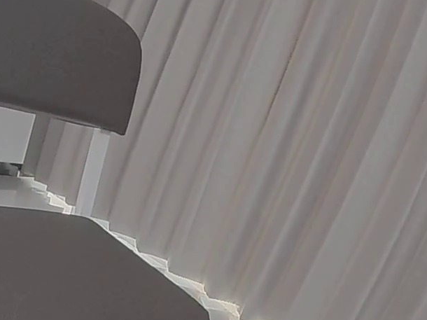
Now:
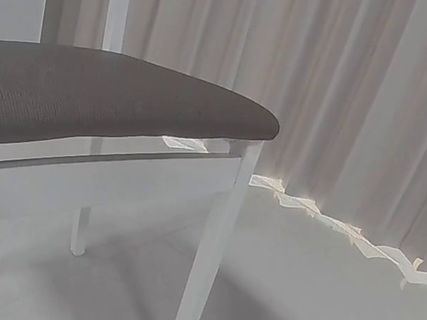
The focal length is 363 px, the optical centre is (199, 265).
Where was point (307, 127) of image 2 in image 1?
[264, 257]
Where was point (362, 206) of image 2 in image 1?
out of view
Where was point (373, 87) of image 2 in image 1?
[326, 224]
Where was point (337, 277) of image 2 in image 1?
out of view
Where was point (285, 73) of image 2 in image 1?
[247, 205]
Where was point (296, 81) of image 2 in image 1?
[256, 214]
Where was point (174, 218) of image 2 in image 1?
out of view
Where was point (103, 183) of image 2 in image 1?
out of view
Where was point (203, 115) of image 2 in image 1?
out of view
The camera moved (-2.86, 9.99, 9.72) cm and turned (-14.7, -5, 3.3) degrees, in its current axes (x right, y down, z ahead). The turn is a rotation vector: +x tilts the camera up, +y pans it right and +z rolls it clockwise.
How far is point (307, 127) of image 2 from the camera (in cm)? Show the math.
In image 1: (264, 257)
Lens distortion: too large to triangulate
Depth ≈ 128.9 cm
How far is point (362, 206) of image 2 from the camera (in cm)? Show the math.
In image 1: out of view, so can't triangulate
Depth ≈ 128.7 cm
